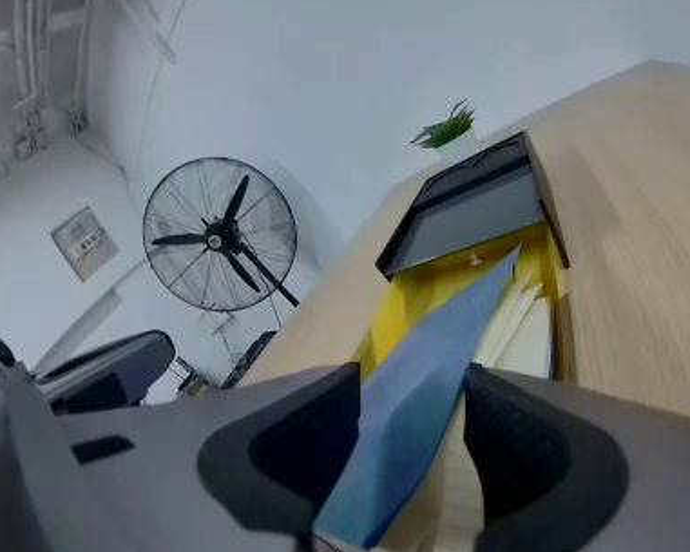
Determine whether the yellow box @ column 412, row 292 is located at a distance greater than 50 centimetres from the camera. -> No.
The point at column 575, row 303 and the point at column 223, row 47: which is further from the camera? -> The point at column 223, row 47.
Please tell me whether the point at column 450, row 169 or the point at column 507, row 203 is farther from the camera. -> The point at column 450, row 169.
How far away does the point at column 529, row 297 sit from the point where this was shot? Don't use digits. -> Nineteen centimetres.
